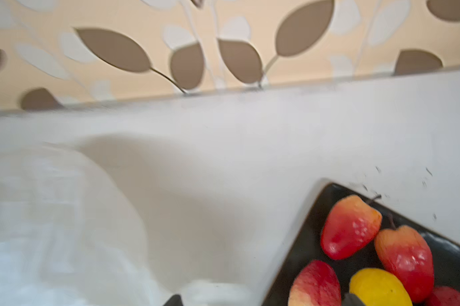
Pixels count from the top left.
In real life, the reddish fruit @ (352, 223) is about 72 mm long.
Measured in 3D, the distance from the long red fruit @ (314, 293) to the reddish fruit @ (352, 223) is 83 mm.
